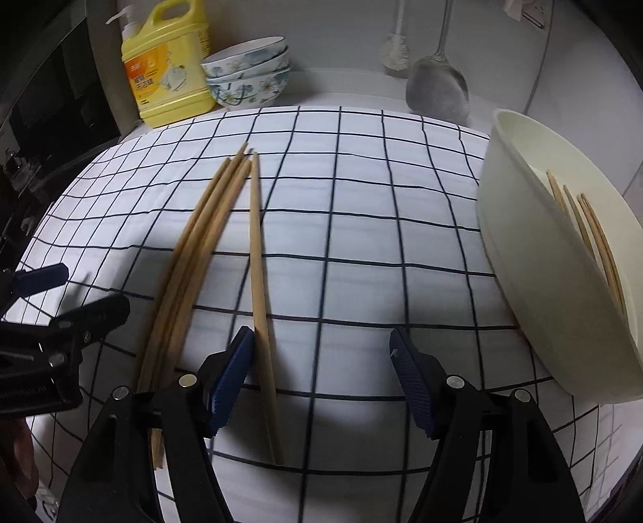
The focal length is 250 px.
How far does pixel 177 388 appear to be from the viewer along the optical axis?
0.07 metres

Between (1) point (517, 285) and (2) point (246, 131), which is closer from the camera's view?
(1) point (517, 285)

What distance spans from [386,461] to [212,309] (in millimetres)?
121

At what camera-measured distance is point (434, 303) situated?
0.13 metres

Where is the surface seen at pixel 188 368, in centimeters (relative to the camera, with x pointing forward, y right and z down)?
(11.1, -7.1, 5.0)

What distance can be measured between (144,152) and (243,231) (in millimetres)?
225

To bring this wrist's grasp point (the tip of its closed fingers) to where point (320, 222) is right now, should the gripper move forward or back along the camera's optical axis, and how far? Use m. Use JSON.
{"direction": "forward", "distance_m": 0.033}

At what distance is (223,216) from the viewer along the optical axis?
0.537ft

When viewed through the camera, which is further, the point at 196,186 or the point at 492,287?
the point at 196,186

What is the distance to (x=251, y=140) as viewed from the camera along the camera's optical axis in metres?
0.22

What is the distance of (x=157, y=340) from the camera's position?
0.378 ft

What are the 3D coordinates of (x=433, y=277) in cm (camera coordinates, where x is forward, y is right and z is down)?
(14.1, 6.8, 0.2)

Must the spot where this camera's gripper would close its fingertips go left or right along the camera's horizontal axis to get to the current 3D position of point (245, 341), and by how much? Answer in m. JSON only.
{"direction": "left", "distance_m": 0.035}

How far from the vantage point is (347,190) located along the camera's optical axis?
17.9 centimetres

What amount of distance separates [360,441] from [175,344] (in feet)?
0.36

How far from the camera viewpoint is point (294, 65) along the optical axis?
0.28 metres

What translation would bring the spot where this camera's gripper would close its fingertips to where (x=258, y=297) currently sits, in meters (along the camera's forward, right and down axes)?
(0.001, -0.036, -0.024)

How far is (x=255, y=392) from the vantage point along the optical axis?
10.7cm

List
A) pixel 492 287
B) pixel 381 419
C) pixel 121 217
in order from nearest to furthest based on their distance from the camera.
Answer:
pixel 381 419 → pixel 492 287 → pixel 121 217

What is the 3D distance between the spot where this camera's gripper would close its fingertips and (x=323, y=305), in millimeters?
20

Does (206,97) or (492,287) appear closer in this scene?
(492,287)

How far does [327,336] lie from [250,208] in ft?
0.34

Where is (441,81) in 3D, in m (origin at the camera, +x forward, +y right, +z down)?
(0.219, 0.154, -0.248)

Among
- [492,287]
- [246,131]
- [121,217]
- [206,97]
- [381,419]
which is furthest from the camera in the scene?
[206,97]

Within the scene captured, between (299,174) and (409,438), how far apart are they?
0.643ft

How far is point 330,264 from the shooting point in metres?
0.14

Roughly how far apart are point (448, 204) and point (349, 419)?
6.66 inches
